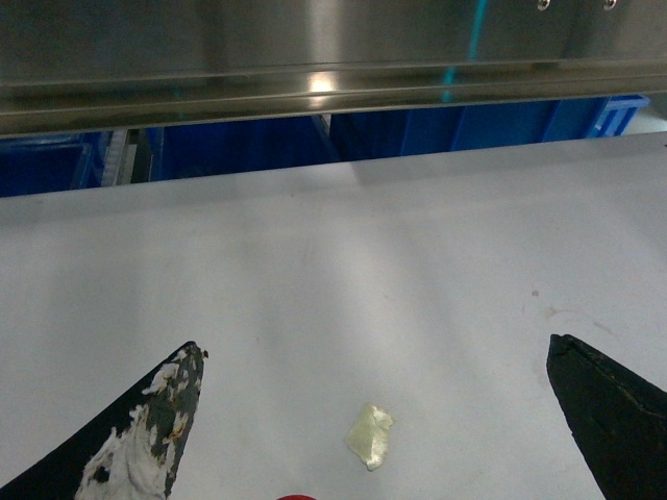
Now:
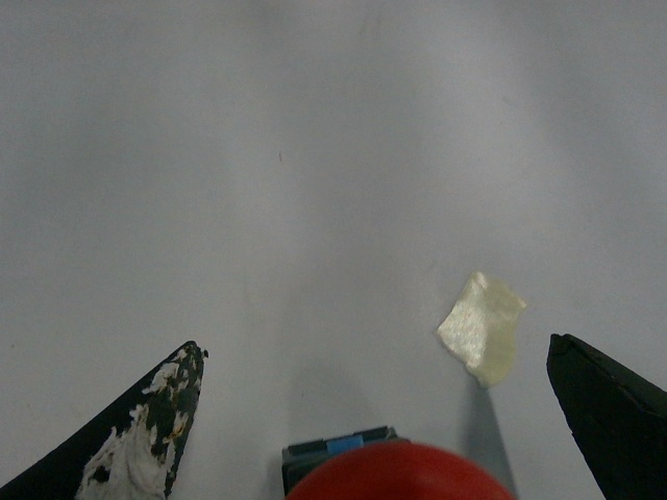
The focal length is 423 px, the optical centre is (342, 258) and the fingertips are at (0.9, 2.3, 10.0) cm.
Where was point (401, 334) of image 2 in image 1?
[325, 441]
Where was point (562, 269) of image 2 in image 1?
[416, 399]
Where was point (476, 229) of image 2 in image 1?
[368, 377]
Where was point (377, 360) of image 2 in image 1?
[311, 457]
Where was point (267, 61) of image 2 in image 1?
[248, 278]
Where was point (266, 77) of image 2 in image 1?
[248, 288]
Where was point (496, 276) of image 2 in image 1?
[379, 404]
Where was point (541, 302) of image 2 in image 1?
[403, 420]
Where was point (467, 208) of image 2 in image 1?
[363, 364]
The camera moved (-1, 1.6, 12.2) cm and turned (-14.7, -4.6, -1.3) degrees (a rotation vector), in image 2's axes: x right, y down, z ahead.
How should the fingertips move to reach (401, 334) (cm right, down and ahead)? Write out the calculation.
In image 1: (325, 441)
Lens distortion: small
With the camera's turn undone = (325, 441) rotated by (14.7, 4.6, 1.3) degrees = (356, 323)
Parallax in x = 356 - 401 = -45 px
Pixels from centre = 356 - 342 = 14 px
Depth = (focal length * move right - pixels from centre * move ahead) / parallax = (423 * (-1) - 14 * 12.2) / (-45) = (-423 - 170.8) / (-45) = -593.8 / (-45) = 13.2 cm
Right of the camera = (x - centre x) * depth / focal length = (401 - 342) * 13.2 / 423 = 1.8 cm
Down from the camera = (y - centre y) * depth / focal length = (334 - 258) * 13.2 / 423 = 2.4 cm
From the fingertips = (right, down, depth) - fingertips = (1.8, 2.4, 13.2) - (0.9, 2.3, 10.0) = (0.9, 0.1, 3.2) cm
Between the fingers? no
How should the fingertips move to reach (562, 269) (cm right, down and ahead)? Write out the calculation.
In image 1: (416, 399)
Lens distortion: small
With the camera's turn undone = (416, 399) rotated by (14.7, 4.6, 1.3) degrees = (445, 289)
Parallax in x = 445 - 562 = -117 px
Pixels from centre = 445 - 342 = 103 px
Depth = (focal length * move right - pixels from centre * move ahead) / parallax = (423 * (-1) - 103 * 12.2) / (-117) = (-423 - 1256.6) / (-117) = -1679.6 / (-117) = 14.4 cm
Right of the camera = (x - centre x) * depth / focal length = (562 - 342) * 14.4 / 423 = 7.5 cm
Down from the camera = (y - centre y) * depth / focal length = (269 - 258) * 14.4 / 423 = 0.4 cm
From the fingertips = (right, down, depth) - fingertips = (7.5, 0.4, 14.4) - (0.9, 2.3, 10.0) = (6.6, -1.9, 4.4) cm
Between the fingers? no
